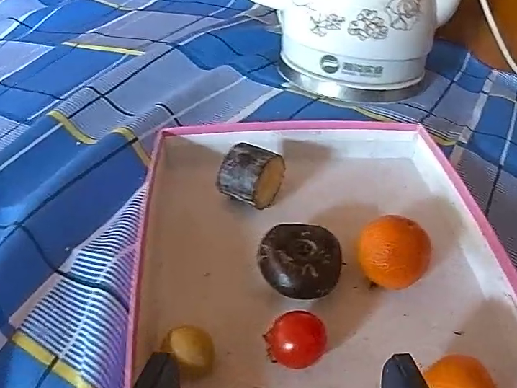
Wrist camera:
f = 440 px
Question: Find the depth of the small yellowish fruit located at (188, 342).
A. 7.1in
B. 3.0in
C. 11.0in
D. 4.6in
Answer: A

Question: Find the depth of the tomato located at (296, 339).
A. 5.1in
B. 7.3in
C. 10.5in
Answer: B

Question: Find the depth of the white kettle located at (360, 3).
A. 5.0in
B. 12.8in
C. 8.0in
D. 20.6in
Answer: B

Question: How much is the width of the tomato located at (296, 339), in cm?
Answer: 2.6cm

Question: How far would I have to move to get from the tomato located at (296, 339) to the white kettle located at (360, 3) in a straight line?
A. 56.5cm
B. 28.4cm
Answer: B

